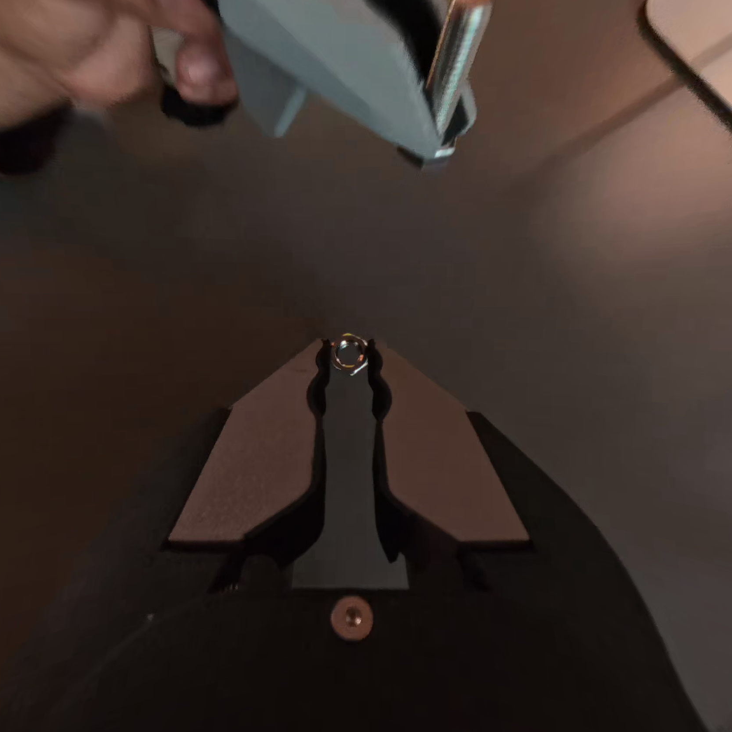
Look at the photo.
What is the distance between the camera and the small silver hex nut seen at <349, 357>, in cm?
15.6 cm.
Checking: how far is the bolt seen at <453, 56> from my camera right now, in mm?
87 mm.
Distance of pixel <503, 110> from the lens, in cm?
20.5 cm.
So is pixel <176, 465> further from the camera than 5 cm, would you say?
Yes.
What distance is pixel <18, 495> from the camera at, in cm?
15.4 cm.
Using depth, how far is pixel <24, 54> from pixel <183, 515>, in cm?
19.5 cm.
